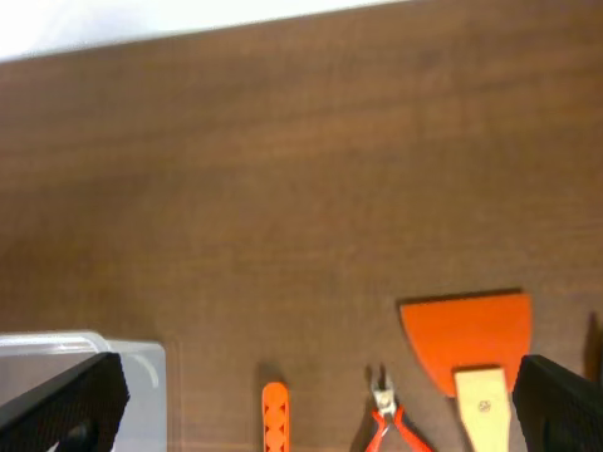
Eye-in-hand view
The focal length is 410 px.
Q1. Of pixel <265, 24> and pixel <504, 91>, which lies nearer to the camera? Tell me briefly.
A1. The closer one is pixel <504, 91>.

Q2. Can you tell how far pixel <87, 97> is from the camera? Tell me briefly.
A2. Looks like 16.9 inches.

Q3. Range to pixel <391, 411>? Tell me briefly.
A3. The camera is 11.8 inches from pixel <391, 411>.

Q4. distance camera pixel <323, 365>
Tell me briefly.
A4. Roughly 12.8 inches.

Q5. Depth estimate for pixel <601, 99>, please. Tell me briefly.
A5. About 13.3 inches from the camera.

